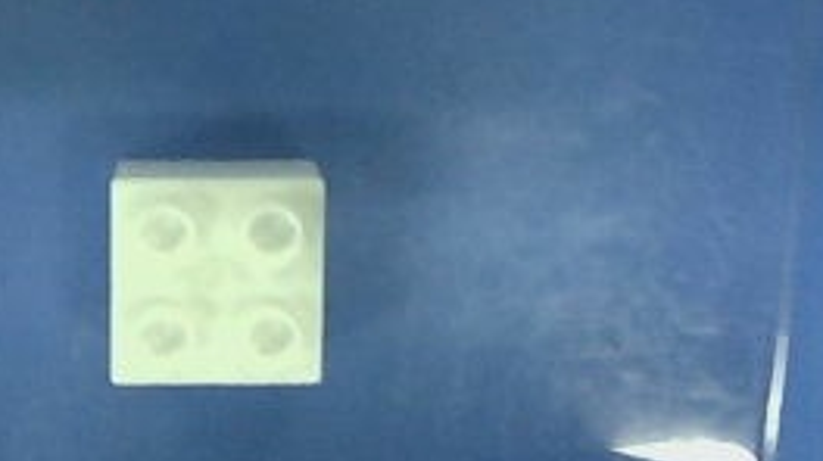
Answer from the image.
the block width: 1.3 inches.
